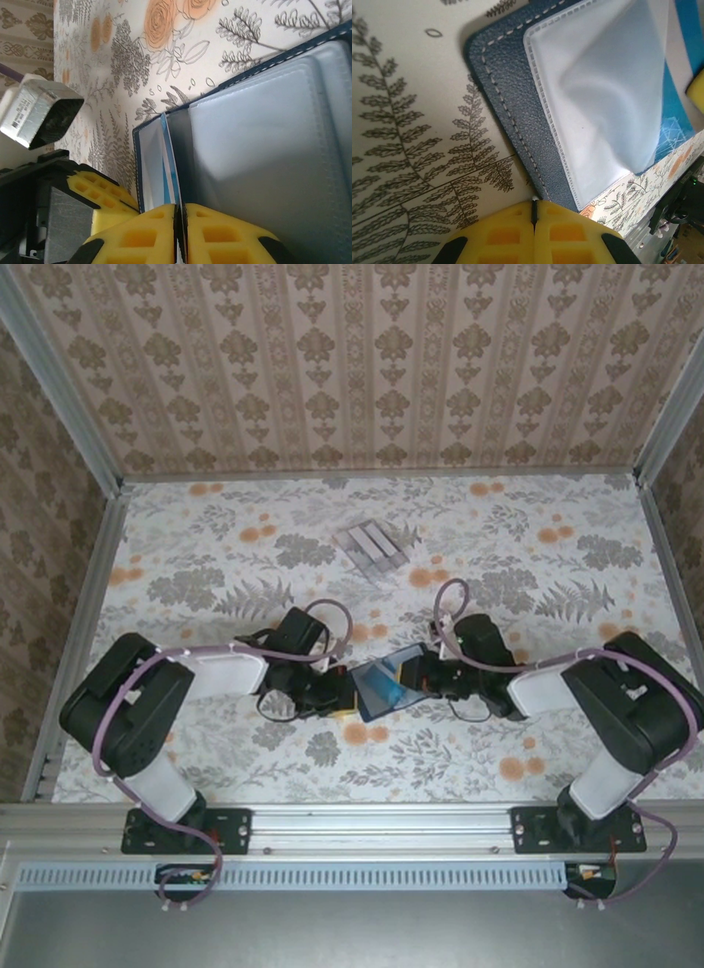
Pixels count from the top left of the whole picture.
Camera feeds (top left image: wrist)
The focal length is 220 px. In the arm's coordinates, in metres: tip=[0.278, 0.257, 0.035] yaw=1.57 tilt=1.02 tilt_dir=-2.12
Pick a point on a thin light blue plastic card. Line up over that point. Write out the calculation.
Thin light blue plastic card: at (169, 159)
Where the gripper would land: (213, 204)
Gap right in the image ≈ -0.020 m
Gap up in the image ≈ 0.022 m
Image right, in the arm's axes = (cos(yaw), sin(yaw)) = (cos(1.57), sin(1.57)) = (0.001, 1.000)
Image up, in the arm's axes = (-sin(yaw), cos(yaw)) = (-1.000, 0.001)
Move = gap right × image right + gap up × image up = -0.020 × (0.001, 1.000) + 0.022 × (-1.000, 0.001) = (-0.022, -0.020) m
New position = tip + move = (0.278, 0.257) + (-0.022, -0.020) = (0.256, 0.237) m
Distance to move = √((-0.022)² + (-0.020)²) = 0.030 m
Lined up to begin with (within 0.02 m)? 0.030 ≥ 0.02, so no
